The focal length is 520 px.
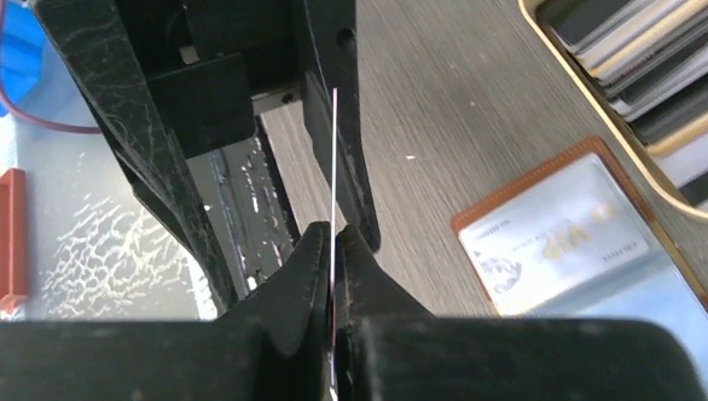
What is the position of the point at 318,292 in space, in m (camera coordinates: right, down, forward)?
(-0.006, 0.016, 0.094)

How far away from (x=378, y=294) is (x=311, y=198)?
1.118 feet

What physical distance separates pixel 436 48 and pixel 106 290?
0.448m

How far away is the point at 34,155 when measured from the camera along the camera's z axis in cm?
76.7

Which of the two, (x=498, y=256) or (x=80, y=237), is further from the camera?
(x=80, y=237)

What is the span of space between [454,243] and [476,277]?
0.026 metres

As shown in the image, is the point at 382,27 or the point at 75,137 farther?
the point at 75,137

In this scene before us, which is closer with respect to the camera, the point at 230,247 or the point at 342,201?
the point at 342,201

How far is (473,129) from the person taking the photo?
1.161 ft

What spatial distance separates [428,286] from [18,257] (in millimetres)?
618

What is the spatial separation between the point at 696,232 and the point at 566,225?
6.2 cm

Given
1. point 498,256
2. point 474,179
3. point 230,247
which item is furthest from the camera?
point 230,247

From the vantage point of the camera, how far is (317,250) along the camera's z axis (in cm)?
11.7

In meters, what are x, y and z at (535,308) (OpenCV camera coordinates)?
(0.103, 0.061, 0.301)

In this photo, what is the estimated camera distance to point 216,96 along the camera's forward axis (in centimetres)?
21.1

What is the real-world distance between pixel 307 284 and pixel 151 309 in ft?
1.583

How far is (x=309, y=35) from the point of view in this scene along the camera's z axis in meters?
0.186

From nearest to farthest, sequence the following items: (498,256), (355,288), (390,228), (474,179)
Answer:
(355,288) < (498,256) < (474,179) < (390,228)

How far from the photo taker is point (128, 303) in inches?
21.78

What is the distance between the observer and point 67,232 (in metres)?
0.662

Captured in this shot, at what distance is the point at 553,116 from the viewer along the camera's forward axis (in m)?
0.323

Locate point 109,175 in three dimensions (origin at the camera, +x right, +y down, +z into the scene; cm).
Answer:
(-29.6, -3.0, 62.3)

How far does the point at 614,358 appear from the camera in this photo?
0.109 ft
